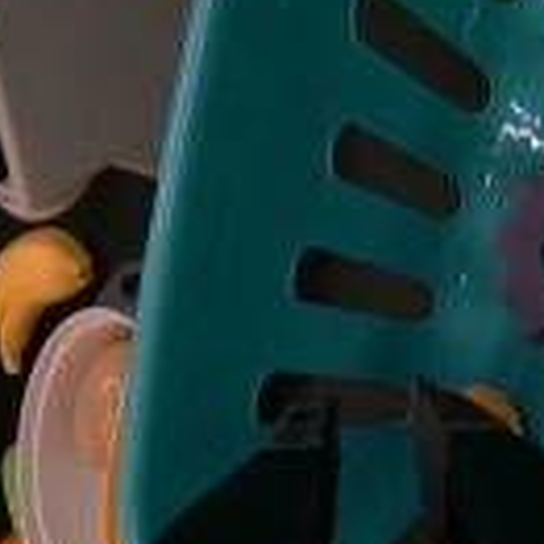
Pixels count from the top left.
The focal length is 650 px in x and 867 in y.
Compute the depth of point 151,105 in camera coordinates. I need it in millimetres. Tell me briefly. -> Along the camera's viewing axis, point 151,105 is 298 mm out.
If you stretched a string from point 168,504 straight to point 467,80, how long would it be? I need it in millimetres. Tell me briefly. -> Point 168,504 and point 467,80 are 153 mm apart.
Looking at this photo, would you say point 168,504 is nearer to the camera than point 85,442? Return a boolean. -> True
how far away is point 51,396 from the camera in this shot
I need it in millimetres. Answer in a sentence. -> From the look of it, point 51,396 is 344 mm from the camera.
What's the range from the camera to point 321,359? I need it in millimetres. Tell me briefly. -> In camera coordinates, point 321,359 has a depth of 224 mm.
